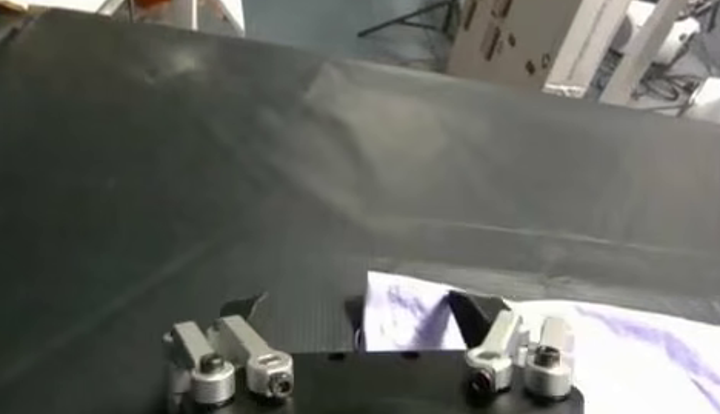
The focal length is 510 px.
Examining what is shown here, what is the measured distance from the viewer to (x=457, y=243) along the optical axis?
0.914 ft

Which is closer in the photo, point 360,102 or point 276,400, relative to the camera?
point 276,400

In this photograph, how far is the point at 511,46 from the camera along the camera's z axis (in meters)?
1.397

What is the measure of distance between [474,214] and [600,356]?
0.097m

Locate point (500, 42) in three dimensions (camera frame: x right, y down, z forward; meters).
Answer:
(0.411, -0.482, 1.468)

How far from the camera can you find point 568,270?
0.282 metres

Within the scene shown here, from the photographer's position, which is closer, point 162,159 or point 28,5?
point 162,159

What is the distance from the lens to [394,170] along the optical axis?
1.024 feet

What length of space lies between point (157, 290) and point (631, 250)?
0.867 feet

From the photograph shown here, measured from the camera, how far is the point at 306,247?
256 millimetres

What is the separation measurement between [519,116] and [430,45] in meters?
2.110

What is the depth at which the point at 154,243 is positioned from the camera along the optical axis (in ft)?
0.781

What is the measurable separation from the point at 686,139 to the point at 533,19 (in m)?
0.987

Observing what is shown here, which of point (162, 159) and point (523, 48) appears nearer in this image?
point (162, 159)

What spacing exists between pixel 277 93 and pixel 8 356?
0.723ft

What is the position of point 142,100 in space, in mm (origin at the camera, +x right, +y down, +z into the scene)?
(-137, -67, 311)

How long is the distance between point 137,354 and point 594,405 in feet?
0.622

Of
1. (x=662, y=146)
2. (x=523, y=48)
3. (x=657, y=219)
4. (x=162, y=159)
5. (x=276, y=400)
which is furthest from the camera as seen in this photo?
(x=523, y=48)

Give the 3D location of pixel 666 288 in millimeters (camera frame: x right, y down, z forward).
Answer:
(172, 45, 288)

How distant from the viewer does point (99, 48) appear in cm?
34.0

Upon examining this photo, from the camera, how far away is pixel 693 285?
0.294 metres

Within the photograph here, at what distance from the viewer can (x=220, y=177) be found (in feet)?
0.909

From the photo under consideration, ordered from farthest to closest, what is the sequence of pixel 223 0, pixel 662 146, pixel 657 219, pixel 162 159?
pixel 223 0
pixel 662 146
pixel 657 219
pixel 162 159
